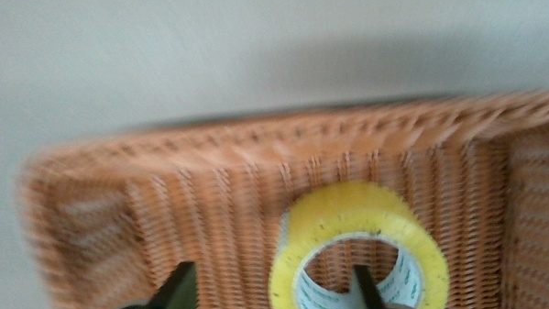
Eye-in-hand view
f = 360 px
Question: What's the left-right, up-down, front-back correction to get the jaws on the brown basket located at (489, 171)?
Answer: right by 15.1 cm, then up by 4.4 cm, then forward by 9.7 cm

Question: How deep is the tape relative to the fingertips, in the gripper's pointing direction?
Answer: approximately 5.3 cm

Question: What left/right and up/down correction puts the tape dead ahead of the jaws?
Answer: right by 4.0 cm, then up by 2.6 cm

